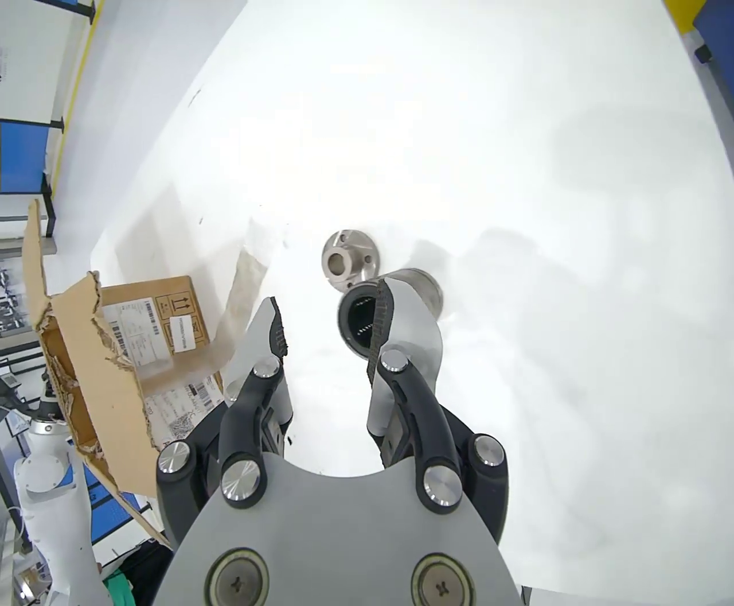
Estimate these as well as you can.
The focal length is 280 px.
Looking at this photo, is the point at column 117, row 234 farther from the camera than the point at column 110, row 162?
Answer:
nope
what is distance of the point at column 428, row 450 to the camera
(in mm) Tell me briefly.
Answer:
Around 65 millimeters.
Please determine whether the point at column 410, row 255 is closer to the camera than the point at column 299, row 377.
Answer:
yep
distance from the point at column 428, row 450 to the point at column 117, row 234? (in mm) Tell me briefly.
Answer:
approx 688 millimeters
